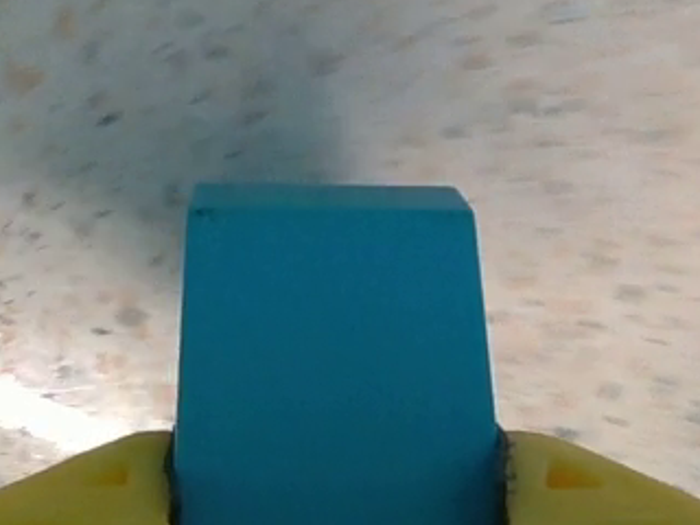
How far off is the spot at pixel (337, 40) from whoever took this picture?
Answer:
0.127 m
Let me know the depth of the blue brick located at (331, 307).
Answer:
0.088 m
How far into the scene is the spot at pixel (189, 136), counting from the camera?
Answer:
0.127 m
